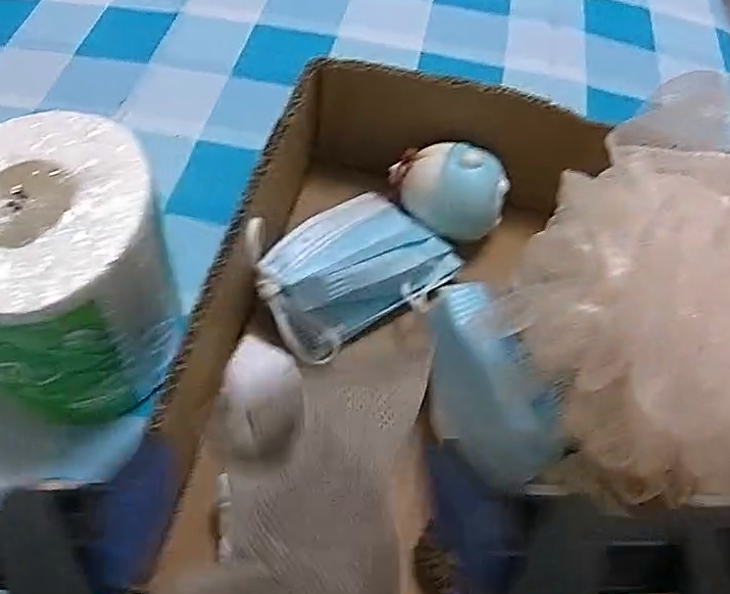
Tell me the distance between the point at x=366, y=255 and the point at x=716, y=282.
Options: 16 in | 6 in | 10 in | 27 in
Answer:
6 in
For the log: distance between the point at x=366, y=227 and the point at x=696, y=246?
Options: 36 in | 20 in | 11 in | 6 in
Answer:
6 in
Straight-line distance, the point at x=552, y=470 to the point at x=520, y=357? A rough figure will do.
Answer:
2 in
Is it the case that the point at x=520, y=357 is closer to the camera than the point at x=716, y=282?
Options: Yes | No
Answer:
No
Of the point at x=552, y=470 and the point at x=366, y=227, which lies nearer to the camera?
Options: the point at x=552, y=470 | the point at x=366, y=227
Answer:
the point at x=552, y=470
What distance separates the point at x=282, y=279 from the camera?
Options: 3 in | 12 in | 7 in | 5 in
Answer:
12 in
